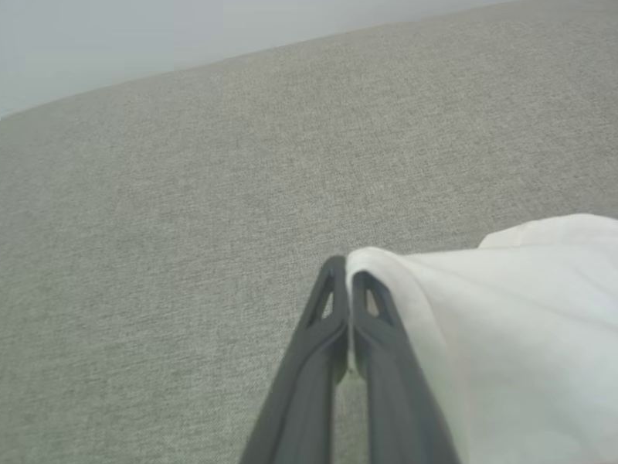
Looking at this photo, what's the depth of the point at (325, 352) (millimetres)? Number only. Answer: 74
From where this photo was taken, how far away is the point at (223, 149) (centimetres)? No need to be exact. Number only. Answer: 26
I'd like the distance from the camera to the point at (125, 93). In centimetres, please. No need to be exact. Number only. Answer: 38
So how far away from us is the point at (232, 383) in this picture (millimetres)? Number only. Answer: 160
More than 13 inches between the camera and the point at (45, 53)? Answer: Yes.
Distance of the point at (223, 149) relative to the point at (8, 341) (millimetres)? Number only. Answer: 153
